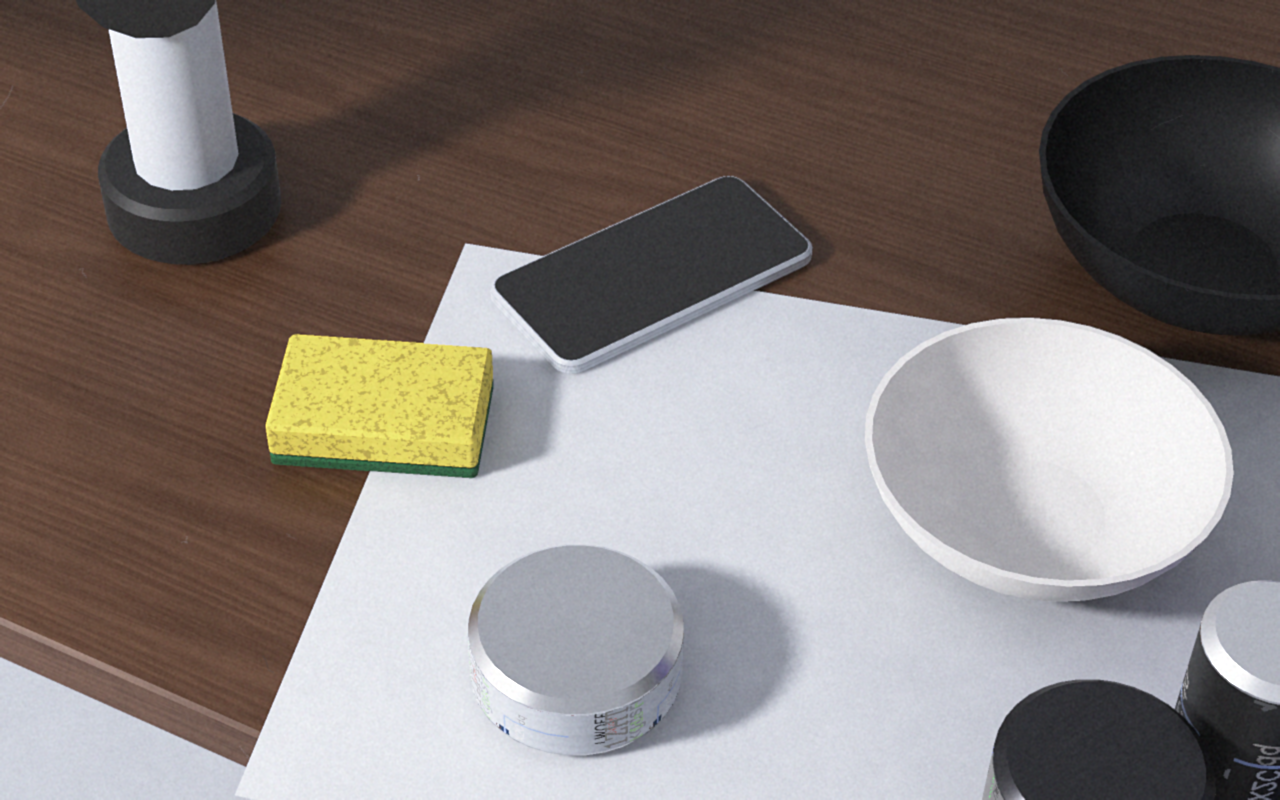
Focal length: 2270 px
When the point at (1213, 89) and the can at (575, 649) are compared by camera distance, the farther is the point at (1213, 89).
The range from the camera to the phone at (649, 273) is 1068 millimeters.
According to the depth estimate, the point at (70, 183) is 1121 millimeters from the camera.
